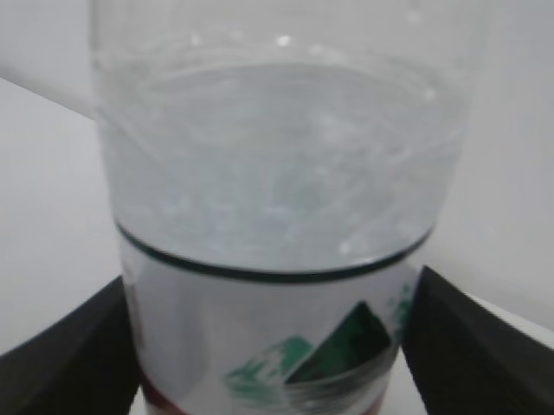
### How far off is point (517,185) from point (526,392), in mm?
186 mm

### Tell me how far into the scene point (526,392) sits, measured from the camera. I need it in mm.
63 mm

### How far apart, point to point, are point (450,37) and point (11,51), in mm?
463 mm

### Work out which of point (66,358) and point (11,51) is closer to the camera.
point (66,358)

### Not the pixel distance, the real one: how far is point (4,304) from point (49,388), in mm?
169 mm

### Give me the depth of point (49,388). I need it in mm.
63 mm

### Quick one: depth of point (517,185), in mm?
223 mm

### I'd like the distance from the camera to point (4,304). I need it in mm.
201 mm

